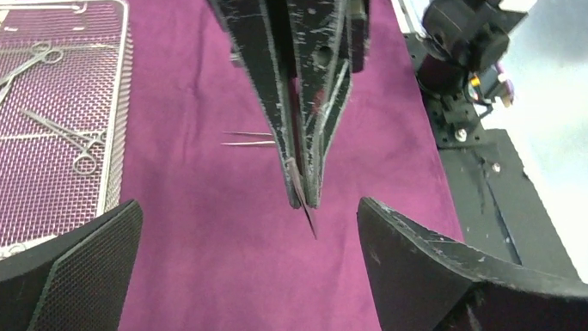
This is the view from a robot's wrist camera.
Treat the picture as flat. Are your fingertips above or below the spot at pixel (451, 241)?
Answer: above
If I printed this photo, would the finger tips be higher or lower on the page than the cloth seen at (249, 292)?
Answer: higher
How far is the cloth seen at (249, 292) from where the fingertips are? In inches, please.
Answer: 9.4
